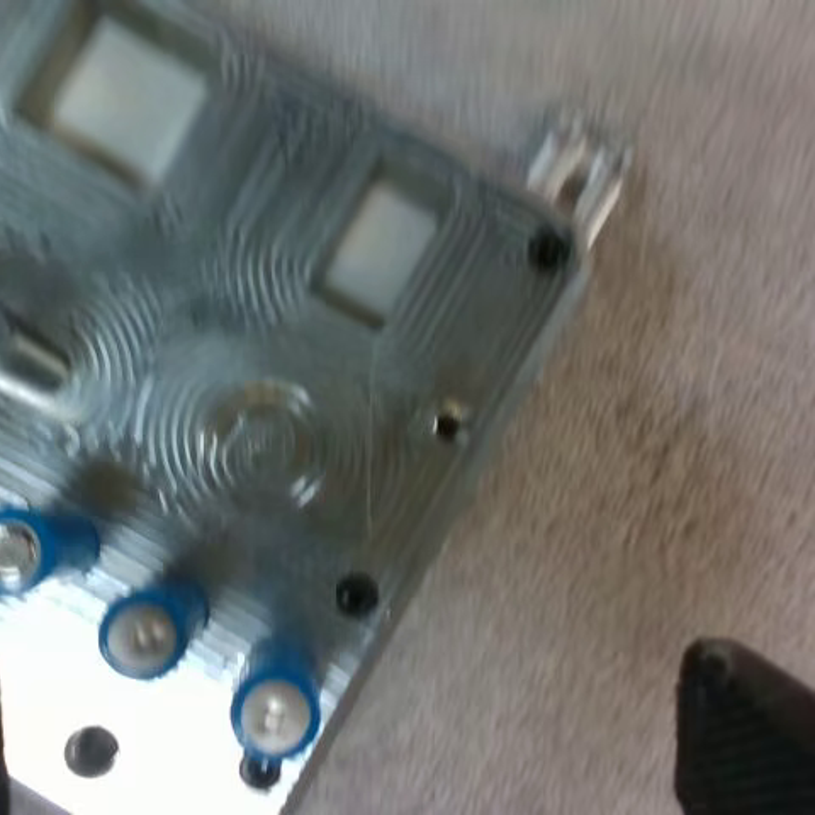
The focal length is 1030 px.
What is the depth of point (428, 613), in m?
0.306
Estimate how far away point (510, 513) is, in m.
0.308
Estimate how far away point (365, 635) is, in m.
0.250
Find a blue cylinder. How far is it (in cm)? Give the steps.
Location: (148, 629)
Opposite edges: (118, 601), (185, 650)
Apparent size = sqrt((185 - 118)^2 + (650 - 601)^2) = 83 px
Actual size ≈ 1.7 cm
Depth = focal length * actual size / apparent size = 1030 * 1.7 / 83 = 21.1 cm
